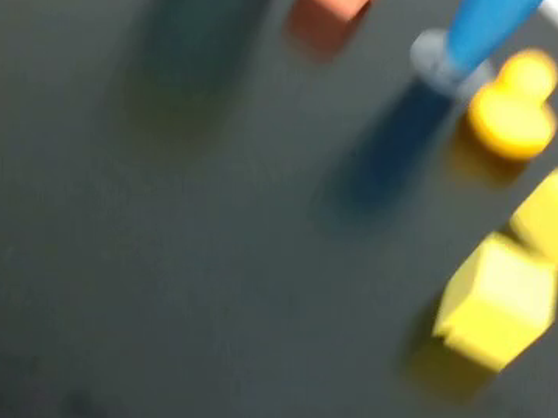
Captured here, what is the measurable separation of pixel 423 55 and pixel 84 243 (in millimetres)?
265

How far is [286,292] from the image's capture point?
15.36 inches

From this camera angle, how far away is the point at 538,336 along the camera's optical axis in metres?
0.437

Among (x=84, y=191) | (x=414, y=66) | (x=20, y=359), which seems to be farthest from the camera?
(x=414, y=66)

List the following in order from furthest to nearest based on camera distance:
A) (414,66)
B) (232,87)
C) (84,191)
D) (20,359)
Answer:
(414,66) > (232,87) > (84,191) > (20,359)

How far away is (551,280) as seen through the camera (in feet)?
1.337

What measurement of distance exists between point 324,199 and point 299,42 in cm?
11.3

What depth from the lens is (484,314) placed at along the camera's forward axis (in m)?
0.394

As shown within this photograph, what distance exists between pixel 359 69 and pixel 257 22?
61mm

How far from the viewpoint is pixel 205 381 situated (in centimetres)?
34.6

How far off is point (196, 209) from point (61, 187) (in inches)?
2.27

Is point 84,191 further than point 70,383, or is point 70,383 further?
point 84,191

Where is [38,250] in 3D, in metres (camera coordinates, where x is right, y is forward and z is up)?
(-0.091, 0.353, -0.016)

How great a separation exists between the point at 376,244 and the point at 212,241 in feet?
0.273

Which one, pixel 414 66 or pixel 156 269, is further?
pixel 414 66

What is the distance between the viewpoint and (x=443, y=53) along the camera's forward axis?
0.553 metres

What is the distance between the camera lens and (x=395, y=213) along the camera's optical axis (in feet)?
1.483

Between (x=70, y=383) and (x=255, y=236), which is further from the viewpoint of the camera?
(x=255, y=236)

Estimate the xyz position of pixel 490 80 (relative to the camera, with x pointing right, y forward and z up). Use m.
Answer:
(0.126, 0.566, 0.077)

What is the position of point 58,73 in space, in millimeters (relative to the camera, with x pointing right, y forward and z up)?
(-98, 418, 60)

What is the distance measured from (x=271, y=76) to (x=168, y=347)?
0.594 ft

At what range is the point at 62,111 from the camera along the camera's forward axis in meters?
0.405

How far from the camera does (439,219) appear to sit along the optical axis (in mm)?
462
